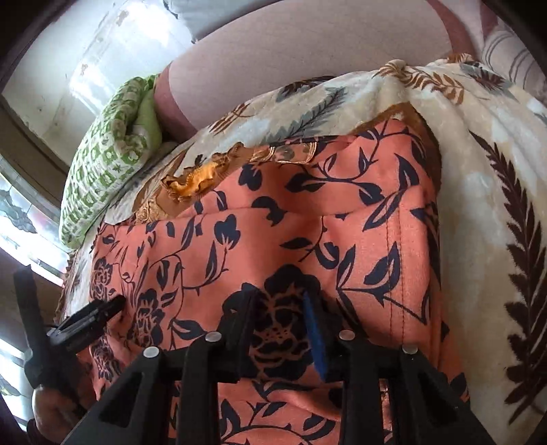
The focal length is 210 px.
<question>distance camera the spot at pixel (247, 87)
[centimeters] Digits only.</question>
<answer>32.8</answer>
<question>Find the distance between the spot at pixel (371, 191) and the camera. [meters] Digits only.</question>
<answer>0.116</answer>
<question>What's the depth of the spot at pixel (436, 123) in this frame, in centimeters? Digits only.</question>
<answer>14.1</answer>
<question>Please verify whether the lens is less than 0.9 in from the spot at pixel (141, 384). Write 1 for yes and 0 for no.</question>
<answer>0</answer>
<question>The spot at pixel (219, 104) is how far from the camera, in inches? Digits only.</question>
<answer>14.0</answer>
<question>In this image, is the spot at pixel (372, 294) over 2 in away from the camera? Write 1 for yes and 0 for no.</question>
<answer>1</answer>
